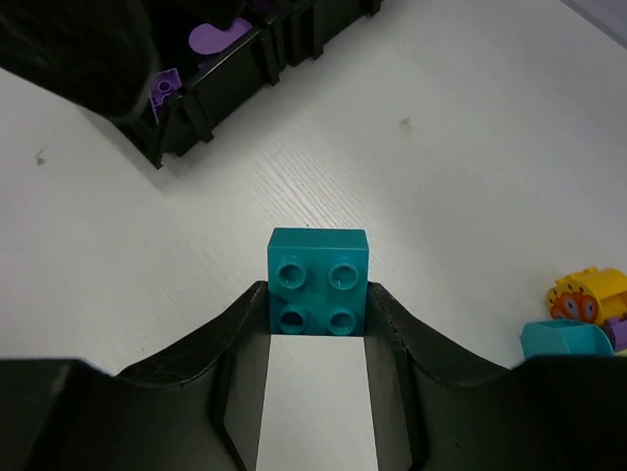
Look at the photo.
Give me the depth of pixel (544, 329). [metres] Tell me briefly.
Pixel (544, 329) sits 0.308 m from the camera.

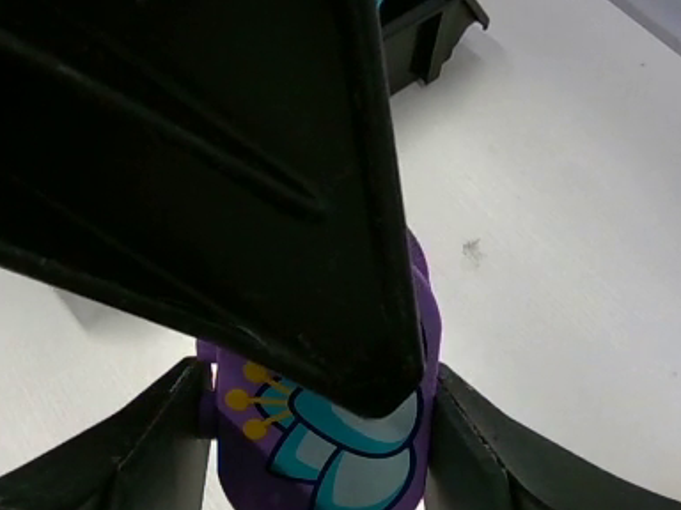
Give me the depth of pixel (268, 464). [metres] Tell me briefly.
Pixel (268, 464) sits 0.126 m from the camera.

